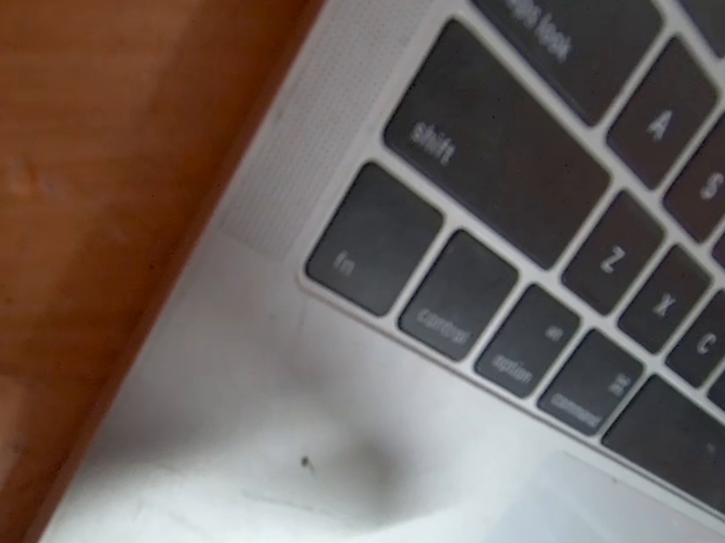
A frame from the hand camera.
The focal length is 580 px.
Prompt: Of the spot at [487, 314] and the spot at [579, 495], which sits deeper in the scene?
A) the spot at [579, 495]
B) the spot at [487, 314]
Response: A

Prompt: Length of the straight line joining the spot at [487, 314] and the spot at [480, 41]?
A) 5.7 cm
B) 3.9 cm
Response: B

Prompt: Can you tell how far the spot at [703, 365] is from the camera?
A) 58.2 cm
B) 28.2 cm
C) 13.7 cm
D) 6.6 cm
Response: C

